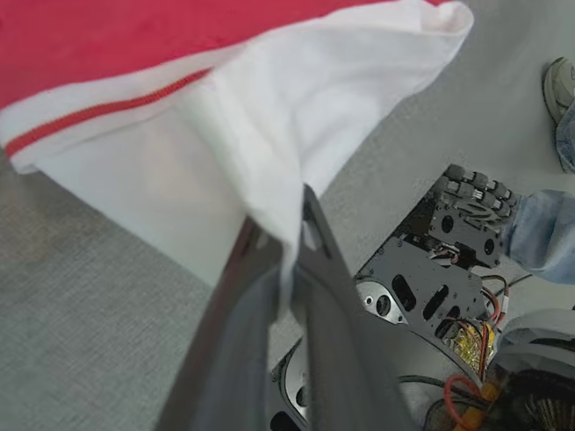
Q1. Given pixel column 471, row 46 and pixel column 17, row 306, return the one closer to the camera.
A1. pixel column 17, row 306

Q2. Given pixel column 119, row 345 and pixel column 491, row 406, return the one closer to the camera.
A2. pixel column 119, row 345

Q3. Given pixel column 247, row 11 and pixel column 408, row 266, return the one closer to the camera.
A3. pixel column 247, row 11

Q4. Guess how far pixel column 8, row 402 is from the lens. I need it in metres.
A4. roughly 0.170 m

Q5. How far do you reckon pixel column 471, row 46 is from pixel column 408, row 266? I need it in metres.
A5. roughly 0.339 m

Q6. So how far is pixel column 119, row 345 from pixel column 8, row 402? I need it in metres.
A6. roughly 0.046 m

